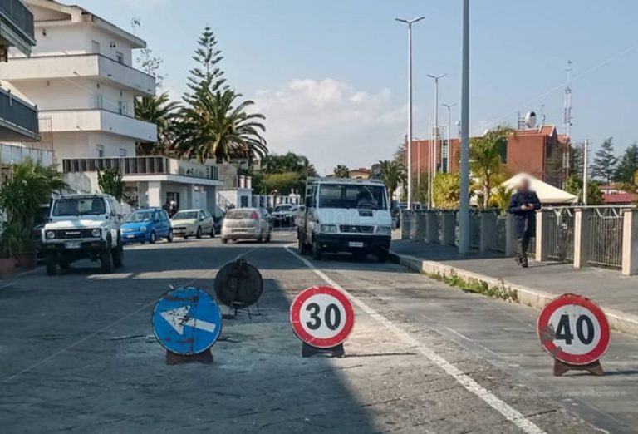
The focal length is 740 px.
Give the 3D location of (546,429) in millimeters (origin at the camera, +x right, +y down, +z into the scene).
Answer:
(1764, 1648, 5711)

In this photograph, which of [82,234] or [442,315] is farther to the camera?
[82,234]

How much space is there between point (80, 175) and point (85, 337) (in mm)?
40924

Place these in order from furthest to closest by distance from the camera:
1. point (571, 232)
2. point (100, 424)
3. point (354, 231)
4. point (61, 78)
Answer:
point (61, 78)
point (354, 231)
point (571, 232)
point (100, 424)

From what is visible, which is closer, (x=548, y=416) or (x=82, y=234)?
(x=548, y=416)

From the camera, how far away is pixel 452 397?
21.8 ft

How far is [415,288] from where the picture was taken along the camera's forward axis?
53.1 ft

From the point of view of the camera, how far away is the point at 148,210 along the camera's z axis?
37.6 m

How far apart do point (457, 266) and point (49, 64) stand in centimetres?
3823

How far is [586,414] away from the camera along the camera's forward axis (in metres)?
6.16

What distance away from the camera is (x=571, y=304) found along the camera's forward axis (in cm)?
767

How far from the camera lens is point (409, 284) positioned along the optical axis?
16906mm

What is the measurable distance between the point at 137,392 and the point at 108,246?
13243 mm

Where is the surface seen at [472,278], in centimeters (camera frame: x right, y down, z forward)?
(341, 136, 1636)

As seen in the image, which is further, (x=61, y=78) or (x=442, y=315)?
(x=61, y=78)

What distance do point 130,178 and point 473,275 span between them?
36614 mm

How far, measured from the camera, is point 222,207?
66.9m

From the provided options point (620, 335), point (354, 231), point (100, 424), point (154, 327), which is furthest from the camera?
point (354, 231)

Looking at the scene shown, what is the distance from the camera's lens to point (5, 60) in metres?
27.8

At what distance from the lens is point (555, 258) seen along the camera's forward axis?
61.6ft

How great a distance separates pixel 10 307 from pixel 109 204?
7.93 meters

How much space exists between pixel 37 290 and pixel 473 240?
48.9 ft

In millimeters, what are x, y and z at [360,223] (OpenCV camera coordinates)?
(1255, 186, 22000)
